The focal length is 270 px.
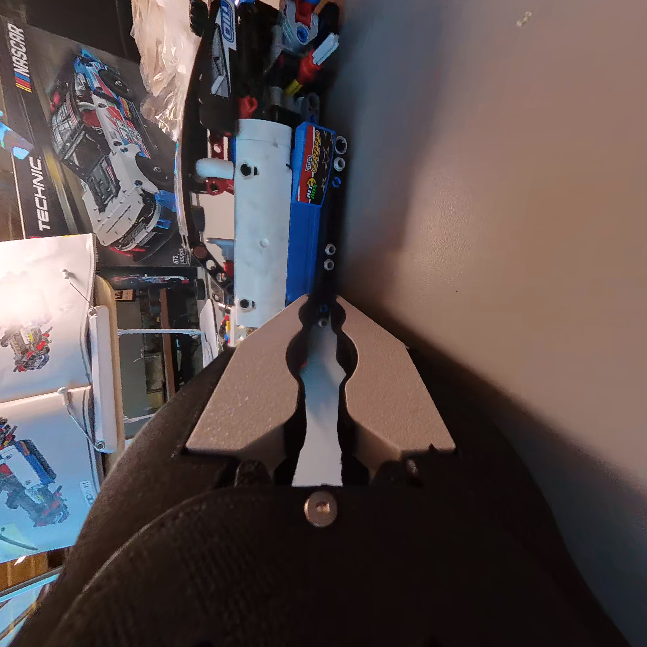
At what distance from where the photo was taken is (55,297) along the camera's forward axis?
0.407 m

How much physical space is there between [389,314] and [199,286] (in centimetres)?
49.3

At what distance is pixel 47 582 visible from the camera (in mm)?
2723

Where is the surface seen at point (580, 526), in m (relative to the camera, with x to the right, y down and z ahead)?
(0.067, 0.053, 0.071)

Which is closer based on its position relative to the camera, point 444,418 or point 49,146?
point 444,418

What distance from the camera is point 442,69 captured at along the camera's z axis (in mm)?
92

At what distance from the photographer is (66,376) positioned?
0.384m

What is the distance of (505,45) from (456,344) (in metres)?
0.088

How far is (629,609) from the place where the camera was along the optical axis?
0.064 m

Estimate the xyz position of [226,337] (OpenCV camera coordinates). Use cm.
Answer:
(-13.6, 2.0, 38.0)

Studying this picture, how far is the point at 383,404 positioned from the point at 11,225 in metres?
0.737

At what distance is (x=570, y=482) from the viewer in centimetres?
7.2

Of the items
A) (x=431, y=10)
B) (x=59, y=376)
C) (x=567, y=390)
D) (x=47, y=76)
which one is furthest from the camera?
(x=47, y=76)

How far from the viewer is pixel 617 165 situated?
6.0 centimetres

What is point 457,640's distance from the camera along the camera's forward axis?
3.7 centimetres

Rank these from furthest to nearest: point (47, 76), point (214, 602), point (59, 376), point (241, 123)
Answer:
point (47, 76), point (59, 376), point (241, 123), point (214, 602)

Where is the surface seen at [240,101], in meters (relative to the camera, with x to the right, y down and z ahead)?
(-0.036, -0.095, 0.117)

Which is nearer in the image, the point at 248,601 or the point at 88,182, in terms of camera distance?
the point at 248,601

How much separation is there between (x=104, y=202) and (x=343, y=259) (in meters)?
0.574

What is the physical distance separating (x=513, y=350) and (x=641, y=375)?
25 millimetres

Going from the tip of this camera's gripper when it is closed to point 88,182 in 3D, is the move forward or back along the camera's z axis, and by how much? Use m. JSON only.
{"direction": "forward", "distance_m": 0.332}

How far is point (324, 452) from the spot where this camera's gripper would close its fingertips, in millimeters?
106

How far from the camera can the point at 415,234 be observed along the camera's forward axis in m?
0.107

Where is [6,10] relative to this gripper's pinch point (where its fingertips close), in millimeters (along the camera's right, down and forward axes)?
(-565, -544, 332)

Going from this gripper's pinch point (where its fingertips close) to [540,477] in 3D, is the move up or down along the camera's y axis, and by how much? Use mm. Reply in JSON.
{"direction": "down", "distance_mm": 59}

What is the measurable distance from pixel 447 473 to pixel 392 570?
2.4 cm

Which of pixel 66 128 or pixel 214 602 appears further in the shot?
pixel 66 128
